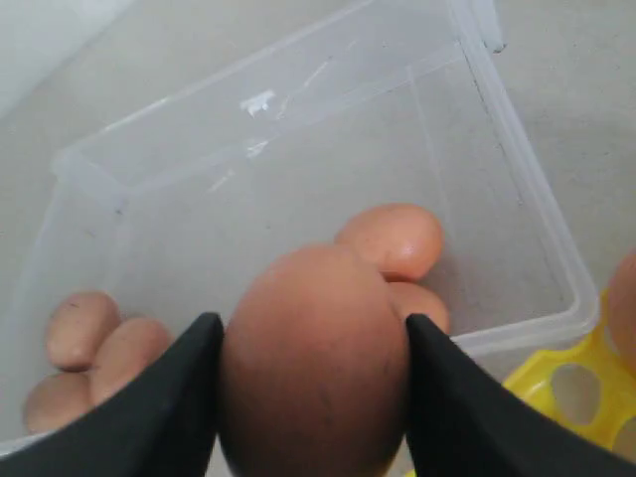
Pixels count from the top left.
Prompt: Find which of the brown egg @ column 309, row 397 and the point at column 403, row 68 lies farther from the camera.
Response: the point at column 403, row 68

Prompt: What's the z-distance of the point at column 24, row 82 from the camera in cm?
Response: 77.7 centimetres

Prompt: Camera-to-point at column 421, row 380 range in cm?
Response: 10.0 centimetres

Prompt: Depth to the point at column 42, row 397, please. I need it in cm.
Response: 27.9 centimetres

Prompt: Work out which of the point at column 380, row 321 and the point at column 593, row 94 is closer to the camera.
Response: the point at column 380, row 321

